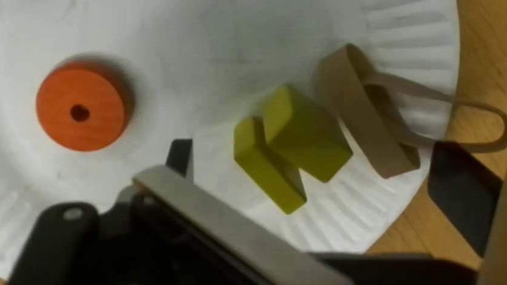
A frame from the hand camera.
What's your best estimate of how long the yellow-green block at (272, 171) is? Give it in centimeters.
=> 4.0
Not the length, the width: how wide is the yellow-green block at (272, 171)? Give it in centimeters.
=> 1.4
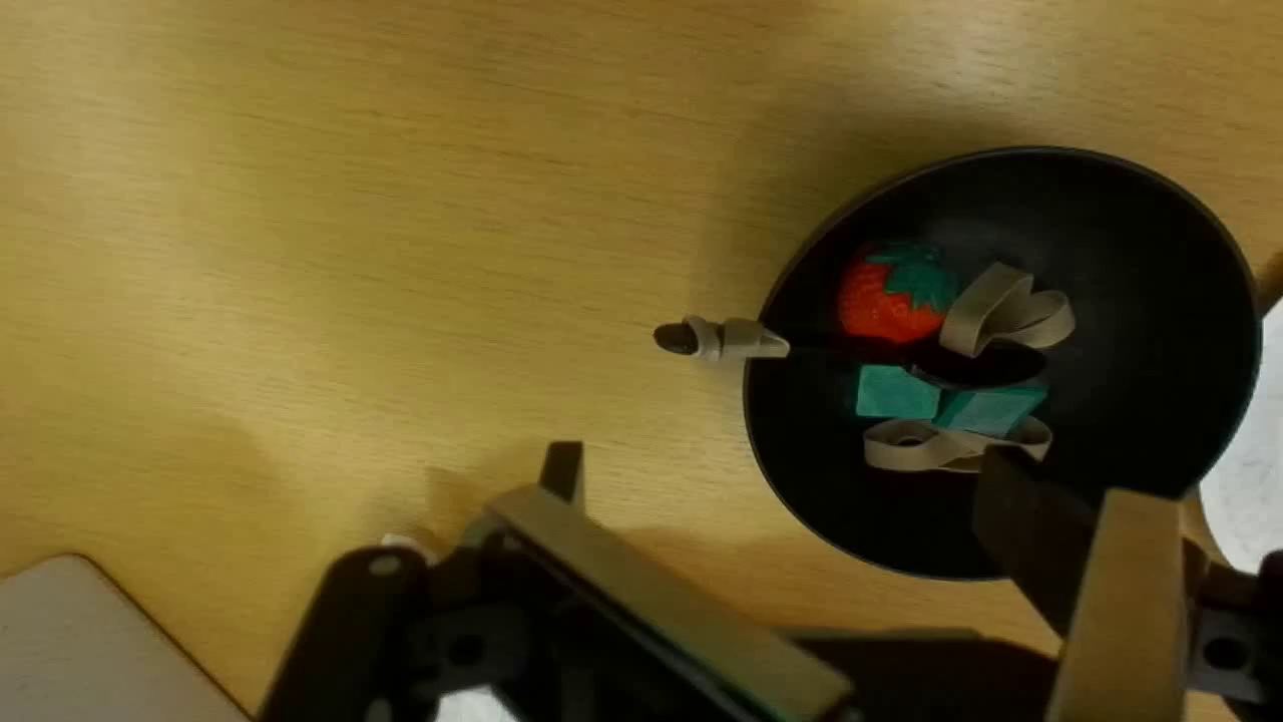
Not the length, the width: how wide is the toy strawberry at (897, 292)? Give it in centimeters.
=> 4.2
